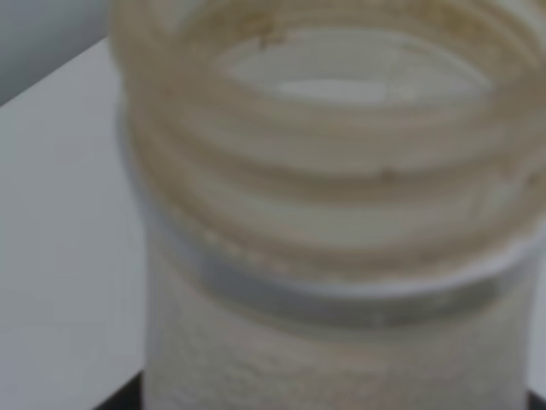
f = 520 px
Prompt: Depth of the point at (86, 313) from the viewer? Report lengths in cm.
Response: 17.8 cm.

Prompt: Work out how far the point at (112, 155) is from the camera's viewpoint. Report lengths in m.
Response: 0.232 m.

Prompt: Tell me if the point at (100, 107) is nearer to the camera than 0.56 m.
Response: Yes.

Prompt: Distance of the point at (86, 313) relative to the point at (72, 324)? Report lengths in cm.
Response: 0.5 cm.

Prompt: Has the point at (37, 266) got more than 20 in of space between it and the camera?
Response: No.

